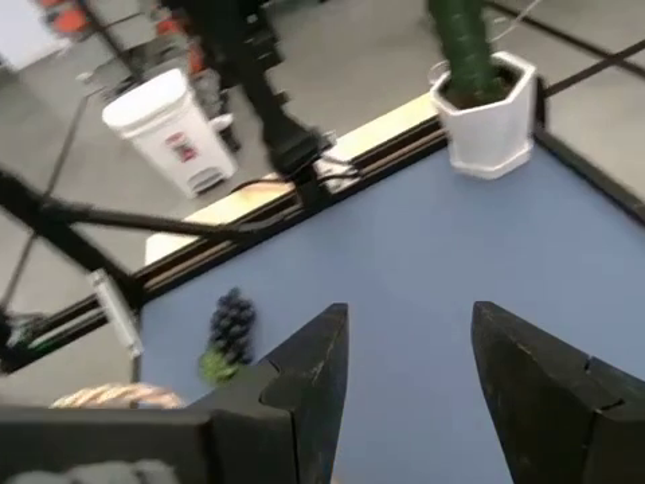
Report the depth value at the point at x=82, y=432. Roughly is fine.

Around 4cm.

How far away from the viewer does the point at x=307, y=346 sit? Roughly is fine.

I'd say 8cm.

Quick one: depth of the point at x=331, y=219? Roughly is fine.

75cm or so.

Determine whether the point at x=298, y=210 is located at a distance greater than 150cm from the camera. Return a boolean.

false

